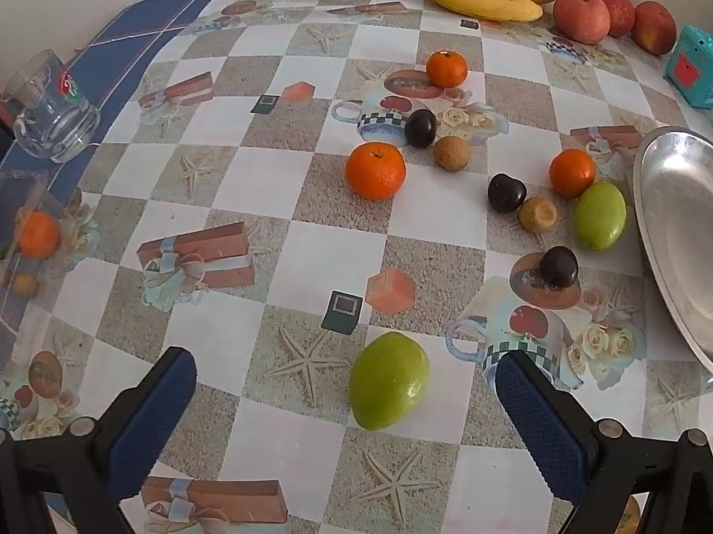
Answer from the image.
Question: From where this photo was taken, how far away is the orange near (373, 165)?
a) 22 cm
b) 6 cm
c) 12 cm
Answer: a

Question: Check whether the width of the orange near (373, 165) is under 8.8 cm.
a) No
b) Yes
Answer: b

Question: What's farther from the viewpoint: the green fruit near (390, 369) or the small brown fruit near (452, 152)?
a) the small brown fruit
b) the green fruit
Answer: a

